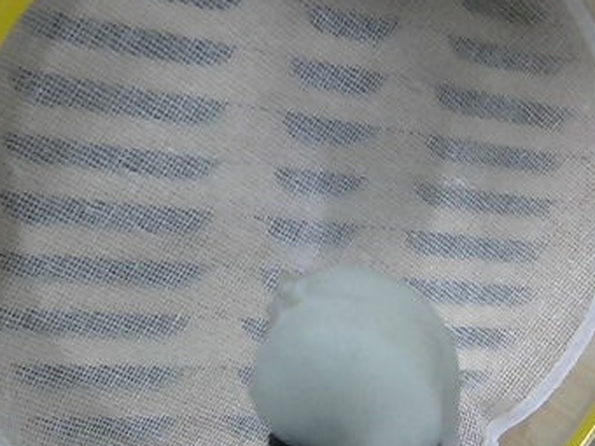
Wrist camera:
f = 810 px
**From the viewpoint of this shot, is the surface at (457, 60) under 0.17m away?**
nope

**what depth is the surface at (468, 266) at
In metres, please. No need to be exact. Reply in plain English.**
I'd say 0.27m.

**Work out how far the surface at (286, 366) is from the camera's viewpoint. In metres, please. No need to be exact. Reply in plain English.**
Roughly 0.17m.

